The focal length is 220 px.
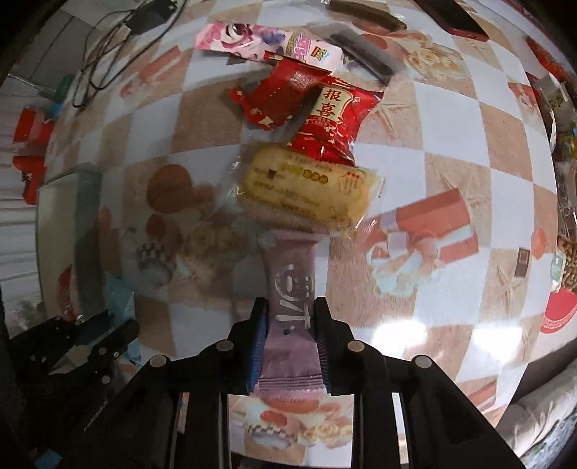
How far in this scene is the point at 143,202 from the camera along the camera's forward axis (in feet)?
0.598

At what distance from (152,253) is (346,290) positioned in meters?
0.175

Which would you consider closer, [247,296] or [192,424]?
[192,424]

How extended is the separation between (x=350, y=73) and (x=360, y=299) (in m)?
0.179

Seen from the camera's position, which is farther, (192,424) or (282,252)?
(282,252)

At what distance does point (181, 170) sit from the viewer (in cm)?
17.1

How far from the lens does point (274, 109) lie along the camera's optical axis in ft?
0.447

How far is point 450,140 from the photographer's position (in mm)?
130

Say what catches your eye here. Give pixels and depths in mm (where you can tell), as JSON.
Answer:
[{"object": "mauve snack packet", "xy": [292, 284], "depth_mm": 123}, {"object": "pink strip packet", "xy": [267, 45]}, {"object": "yellow cake packet", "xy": [307, 188], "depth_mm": 129}]

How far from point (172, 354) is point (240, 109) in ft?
0.812

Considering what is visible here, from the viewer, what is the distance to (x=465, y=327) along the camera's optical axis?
0.446ft

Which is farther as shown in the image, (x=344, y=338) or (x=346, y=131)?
(x=346, y=131)

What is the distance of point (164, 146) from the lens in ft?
0.572

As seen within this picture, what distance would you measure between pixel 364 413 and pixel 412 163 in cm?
15.9

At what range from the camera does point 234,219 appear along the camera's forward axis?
16.5 cm

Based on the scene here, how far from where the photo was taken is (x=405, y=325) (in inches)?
5.67

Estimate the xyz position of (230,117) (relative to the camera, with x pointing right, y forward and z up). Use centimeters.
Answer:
(-4.8, 16.0, 10.5)

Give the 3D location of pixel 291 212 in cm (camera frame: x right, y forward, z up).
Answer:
(0.2, 13.9, 2.0)
